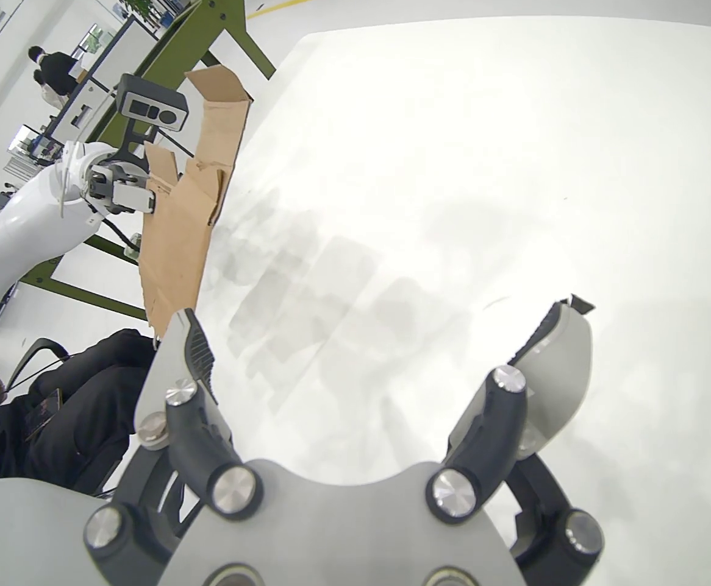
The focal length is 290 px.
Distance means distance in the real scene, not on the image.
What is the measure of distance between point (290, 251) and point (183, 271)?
0.538 ft

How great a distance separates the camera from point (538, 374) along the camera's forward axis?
7.8 cm

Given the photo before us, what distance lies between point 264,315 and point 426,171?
25.8cm

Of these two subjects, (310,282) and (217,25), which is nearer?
(310,282)

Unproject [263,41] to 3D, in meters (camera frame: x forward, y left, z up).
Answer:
(2.717, 0.908, 2.465)

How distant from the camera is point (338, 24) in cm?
207.4

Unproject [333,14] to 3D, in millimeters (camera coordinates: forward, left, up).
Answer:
(2193, 185, 2210)

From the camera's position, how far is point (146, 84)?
30.6 cm

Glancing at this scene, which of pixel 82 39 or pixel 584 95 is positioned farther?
pixel 82 39

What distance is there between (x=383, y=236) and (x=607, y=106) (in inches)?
8.79

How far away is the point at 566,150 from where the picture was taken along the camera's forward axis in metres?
0.234

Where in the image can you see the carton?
(180, 244)

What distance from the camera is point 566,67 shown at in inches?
10.01

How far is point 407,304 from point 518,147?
177mm

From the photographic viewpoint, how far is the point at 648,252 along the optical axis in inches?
7.26

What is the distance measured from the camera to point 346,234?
1.125 ft

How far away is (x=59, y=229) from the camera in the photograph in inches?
13.98

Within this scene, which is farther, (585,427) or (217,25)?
(217,25)
